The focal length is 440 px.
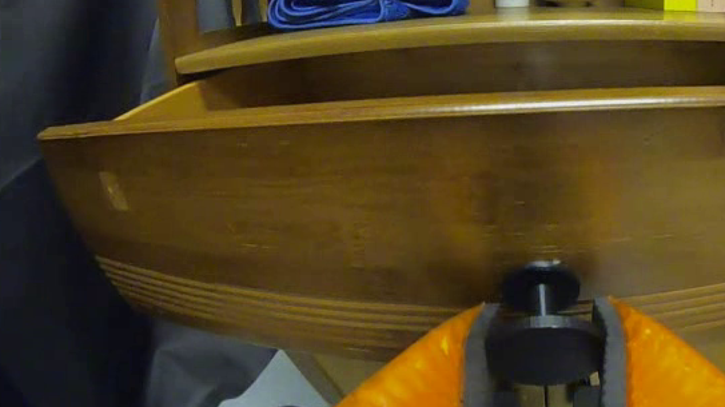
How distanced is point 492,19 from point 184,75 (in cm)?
24.9

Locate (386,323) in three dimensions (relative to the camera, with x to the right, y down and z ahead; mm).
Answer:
(6, 56, 176)

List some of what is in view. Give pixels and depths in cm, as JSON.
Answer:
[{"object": "drawer knob", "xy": [541, 334], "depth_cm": 10.8}, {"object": "countertop", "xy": [522, 32], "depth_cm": 22.0}]

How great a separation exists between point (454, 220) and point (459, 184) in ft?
0.050

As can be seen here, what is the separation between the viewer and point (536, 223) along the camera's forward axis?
13.1 centimetres

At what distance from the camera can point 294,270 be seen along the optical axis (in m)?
0.176

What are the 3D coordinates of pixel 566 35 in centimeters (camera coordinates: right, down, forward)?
(11.2, -11.2, 21.4)

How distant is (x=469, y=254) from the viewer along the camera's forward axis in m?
0.145

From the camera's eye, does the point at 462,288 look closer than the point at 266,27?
Yes

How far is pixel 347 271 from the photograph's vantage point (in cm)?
16.6

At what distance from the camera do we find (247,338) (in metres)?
0.215

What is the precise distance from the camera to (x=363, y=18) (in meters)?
0.351

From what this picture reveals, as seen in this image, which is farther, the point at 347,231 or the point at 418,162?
the point at 347,231

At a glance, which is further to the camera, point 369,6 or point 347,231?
point 369,6

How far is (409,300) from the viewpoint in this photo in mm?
165

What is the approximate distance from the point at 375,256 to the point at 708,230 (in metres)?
0.118

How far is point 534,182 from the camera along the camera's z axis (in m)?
0.124

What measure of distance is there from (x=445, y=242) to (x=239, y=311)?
11.9cm
